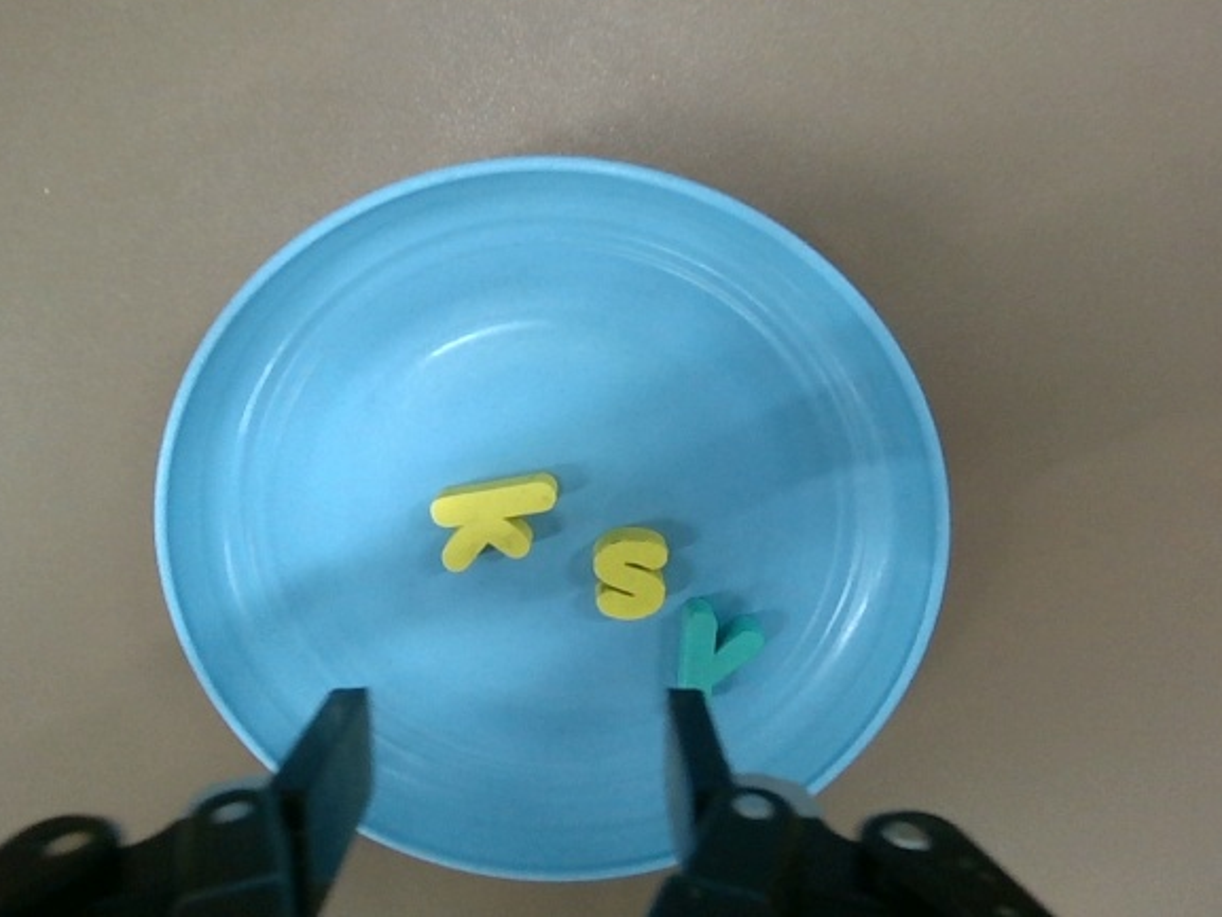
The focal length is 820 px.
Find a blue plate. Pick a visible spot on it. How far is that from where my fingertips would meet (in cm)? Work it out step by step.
Where the fingertips would meet: pixel (516, 728), depth ≈ 16.4 cm
Blue plate: pixel (308, 411), depth ≈ 21.1 cm
Forward = object depth - fingertip depth = 21.1 - 16.4 = 4.7 cm
Right of the fingertips ≈ -5.7 cm
Down from the fingertips ≈ -6.4 cm
Total distance = sqrt(forward^2 + right^2 + down^2) = sqrt(4.7^2 + (-5.7)^2 + (-6.4)^2) = 9.8 cm
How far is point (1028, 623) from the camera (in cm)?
23.9
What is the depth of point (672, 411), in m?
0.21
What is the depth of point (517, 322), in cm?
20.7
